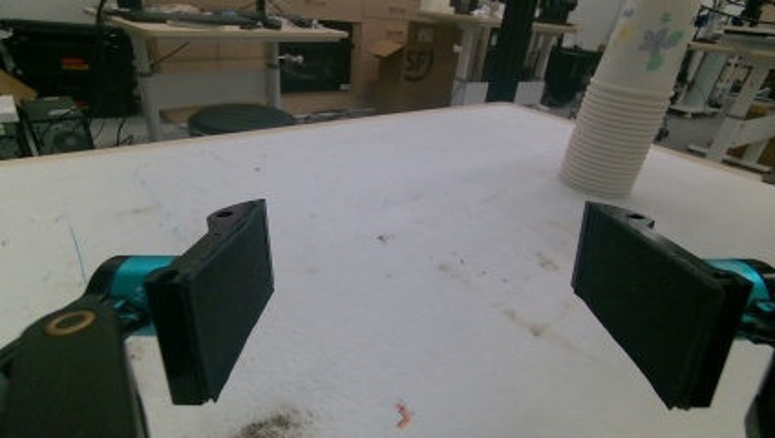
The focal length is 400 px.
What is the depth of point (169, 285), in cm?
6.0
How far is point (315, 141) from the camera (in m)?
0.45
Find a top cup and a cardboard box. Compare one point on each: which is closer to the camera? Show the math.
Top cup: pixel (649, 41), depth ≈ 33.1 cm
Cardboard box: pixel (417, 62), depth ≈ 259.2 cm
Comparison: 33.1 < 259.2
Answer: top cup
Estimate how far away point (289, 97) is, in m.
2.70
